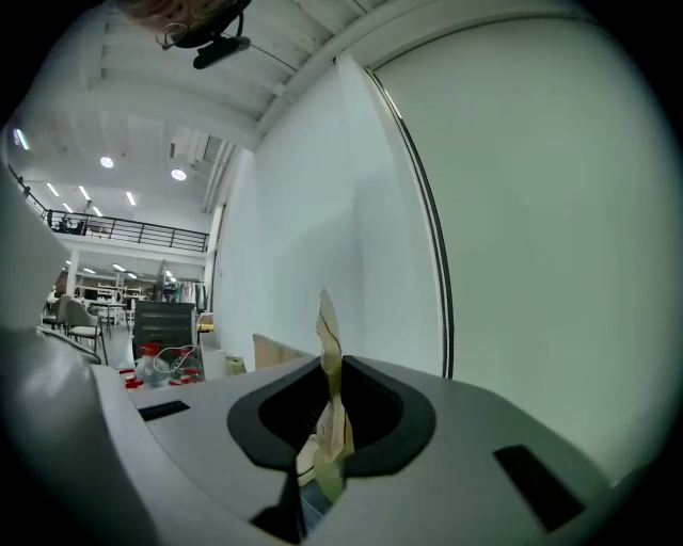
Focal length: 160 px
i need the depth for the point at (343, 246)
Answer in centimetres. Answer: 37.0 cm
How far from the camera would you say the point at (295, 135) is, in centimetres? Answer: 68.8 cm
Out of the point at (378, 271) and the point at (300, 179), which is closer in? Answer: the point at (378, 271)
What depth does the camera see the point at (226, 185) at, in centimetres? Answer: 382.1 cm
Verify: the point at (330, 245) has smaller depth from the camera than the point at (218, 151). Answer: yes
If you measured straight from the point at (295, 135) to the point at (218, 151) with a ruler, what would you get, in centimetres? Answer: 435.9 cm
